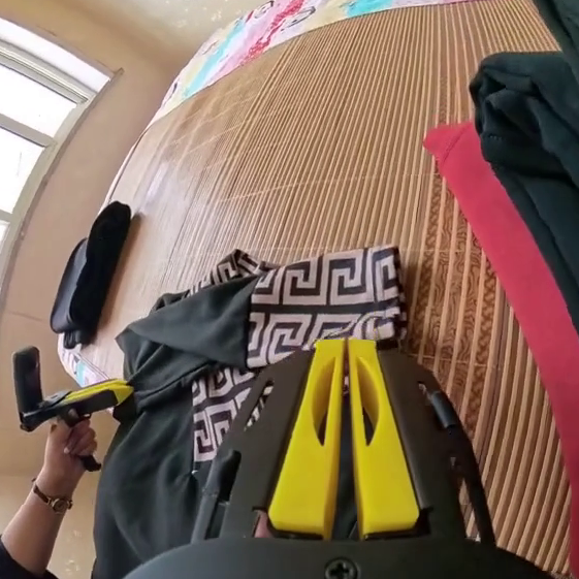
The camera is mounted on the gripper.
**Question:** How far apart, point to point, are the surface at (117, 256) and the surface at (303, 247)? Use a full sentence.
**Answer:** The surface at (117, 256) and the surface at (303, 247) are 24.4 inches apart.

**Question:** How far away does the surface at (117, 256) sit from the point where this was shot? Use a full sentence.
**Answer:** Looking through the camera, the surface at (117, 256) is about 28.3 inches away.

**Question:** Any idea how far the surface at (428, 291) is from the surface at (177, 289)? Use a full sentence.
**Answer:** The segment joining the surface at (428, 291) and the surface at (177, 289) has a length of 14.9 inches.

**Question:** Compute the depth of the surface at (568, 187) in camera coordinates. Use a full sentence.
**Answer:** The range from the camera to the surface at (568, 187) is 4.4 inches.

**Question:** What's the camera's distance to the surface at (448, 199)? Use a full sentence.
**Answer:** Looking through the camera, the surface at (448, 199) is about 9.7 inches away.

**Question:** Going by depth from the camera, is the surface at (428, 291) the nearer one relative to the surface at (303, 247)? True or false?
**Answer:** true

